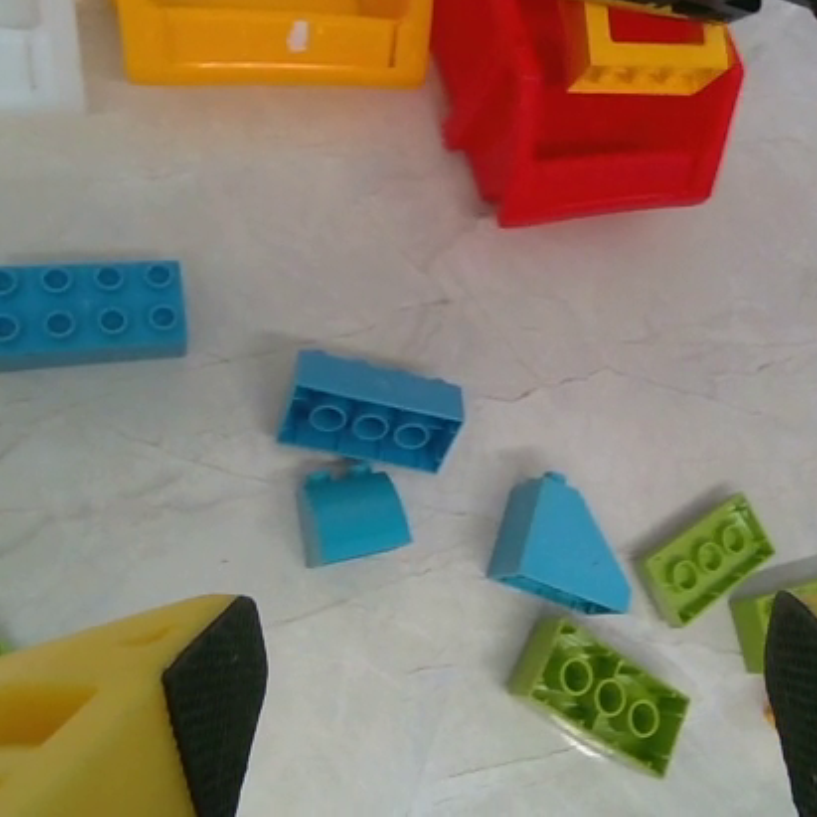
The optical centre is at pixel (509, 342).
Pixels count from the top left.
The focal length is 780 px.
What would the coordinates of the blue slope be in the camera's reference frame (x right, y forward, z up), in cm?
2.0, 29.5, -7.7
